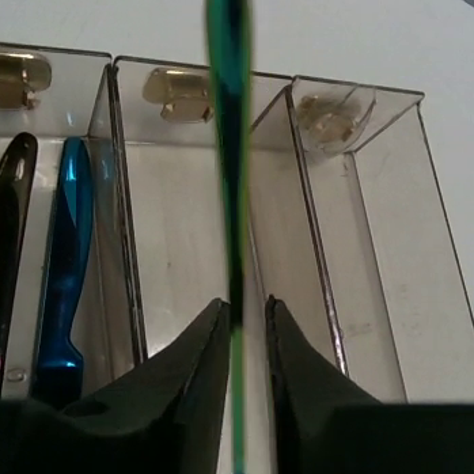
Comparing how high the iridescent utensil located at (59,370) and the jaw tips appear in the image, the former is lower.
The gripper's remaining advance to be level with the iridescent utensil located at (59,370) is 0.7 inches.
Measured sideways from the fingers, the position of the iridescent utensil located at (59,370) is 3.2 inches to the left.
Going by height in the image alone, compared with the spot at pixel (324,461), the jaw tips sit higher.
